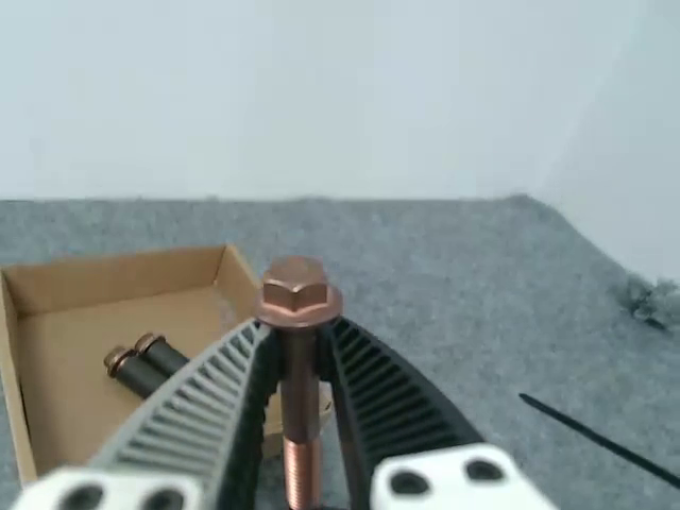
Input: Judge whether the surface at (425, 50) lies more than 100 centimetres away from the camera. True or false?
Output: False
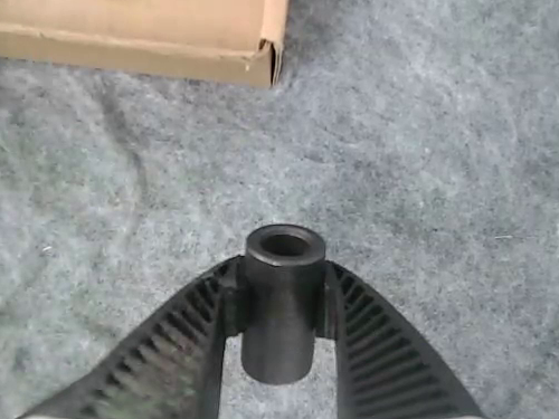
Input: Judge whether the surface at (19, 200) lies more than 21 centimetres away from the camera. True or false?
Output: False
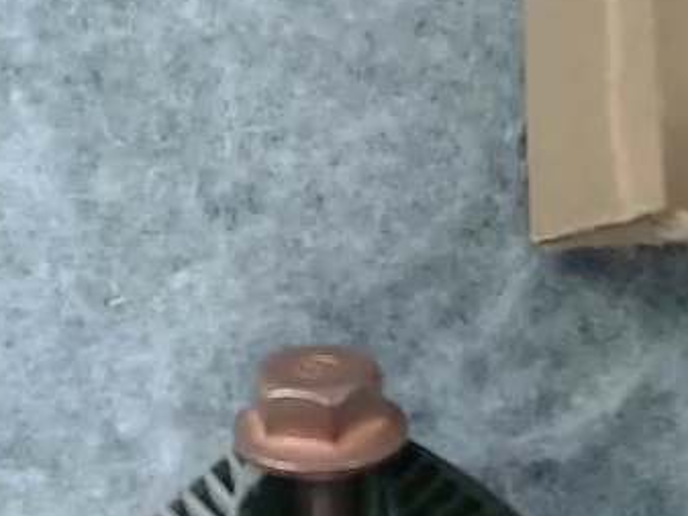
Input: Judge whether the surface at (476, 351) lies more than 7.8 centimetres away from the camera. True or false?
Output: True
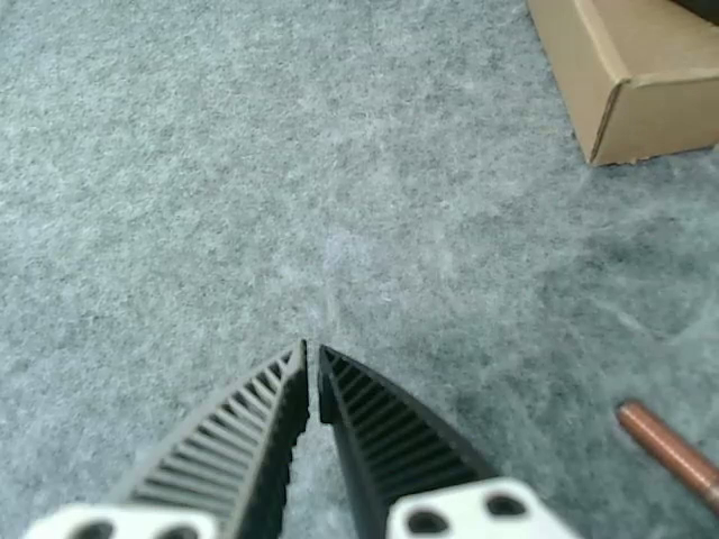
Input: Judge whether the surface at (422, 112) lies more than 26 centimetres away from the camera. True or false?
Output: False
